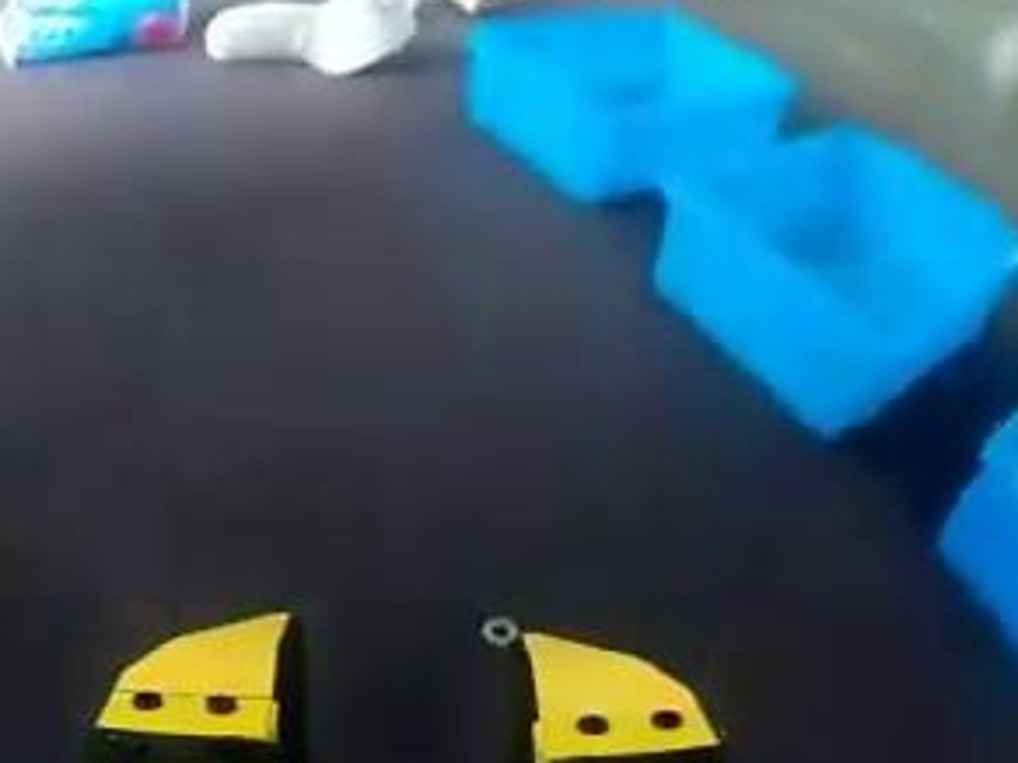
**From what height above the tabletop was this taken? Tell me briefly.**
It's 0.188m up.

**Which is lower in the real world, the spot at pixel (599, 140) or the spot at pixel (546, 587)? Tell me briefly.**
The spot at pixel (546, 587) is lower.

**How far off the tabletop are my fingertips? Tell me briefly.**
The drop is 0.066m.

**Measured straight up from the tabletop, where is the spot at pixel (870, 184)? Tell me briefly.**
It's 0.026m up.

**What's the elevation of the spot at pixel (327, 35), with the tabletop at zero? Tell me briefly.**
Its height is 0.020m.

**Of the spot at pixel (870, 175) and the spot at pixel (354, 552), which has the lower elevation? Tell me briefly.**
The spot at pixel (354, 552) is lower.

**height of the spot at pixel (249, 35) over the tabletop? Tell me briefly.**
It's 0.020m up.

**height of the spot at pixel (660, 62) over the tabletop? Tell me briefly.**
It's 0.020m up.

